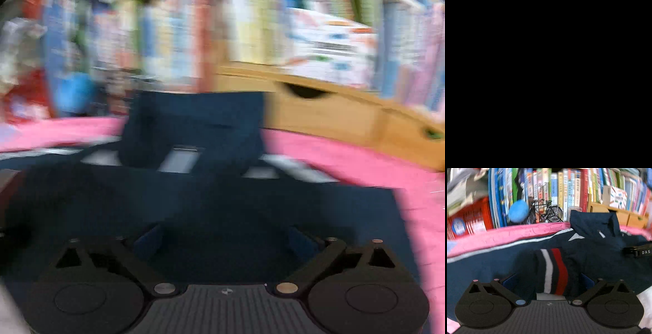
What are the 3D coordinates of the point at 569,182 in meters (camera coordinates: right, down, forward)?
(0.074, -0.260, 0.291)

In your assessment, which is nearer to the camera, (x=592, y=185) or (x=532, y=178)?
(x=532, y=178)

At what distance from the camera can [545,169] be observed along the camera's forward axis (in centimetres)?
25.1

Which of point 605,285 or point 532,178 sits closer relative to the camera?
point 605,285

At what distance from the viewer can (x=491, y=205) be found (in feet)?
0.84

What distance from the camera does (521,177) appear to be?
245 millimetres

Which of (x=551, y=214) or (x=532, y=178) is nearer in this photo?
(x=532, y=178)

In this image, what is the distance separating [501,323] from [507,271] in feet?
0.40

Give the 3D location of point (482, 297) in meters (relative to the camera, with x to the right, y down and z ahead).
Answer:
(-0.052, 0.036, 0.055)

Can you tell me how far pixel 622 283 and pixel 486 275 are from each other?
198mm

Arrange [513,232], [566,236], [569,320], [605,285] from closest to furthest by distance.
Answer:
1. [569,320]
2. [605,285]
3. [566,236]
4. [513,232]

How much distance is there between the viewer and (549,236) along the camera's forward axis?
248 mm

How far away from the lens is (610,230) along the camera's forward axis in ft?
0.85

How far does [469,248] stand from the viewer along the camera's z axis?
0.713ft

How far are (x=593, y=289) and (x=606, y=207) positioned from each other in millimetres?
382

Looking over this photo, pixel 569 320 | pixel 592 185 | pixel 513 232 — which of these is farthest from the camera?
pixel 592 185

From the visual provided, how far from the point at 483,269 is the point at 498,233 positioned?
0.16 m

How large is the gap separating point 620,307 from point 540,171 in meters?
0.39

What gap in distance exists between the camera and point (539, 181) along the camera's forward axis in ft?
0.90

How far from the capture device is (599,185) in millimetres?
318

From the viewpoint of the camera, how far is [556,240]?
0.22 m

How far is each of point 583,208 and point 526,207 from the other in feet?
0.70

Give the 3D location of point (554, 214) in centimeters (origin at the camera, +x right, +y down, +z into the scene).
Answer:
(2.0, -14.1, 35.1)
